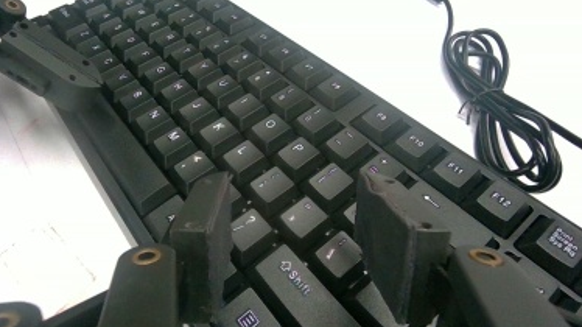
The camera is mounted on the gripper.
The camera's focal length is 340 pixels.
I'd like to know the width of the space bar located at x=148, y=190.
18 millimetres
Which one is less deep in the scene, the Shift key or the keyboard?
The Shift key
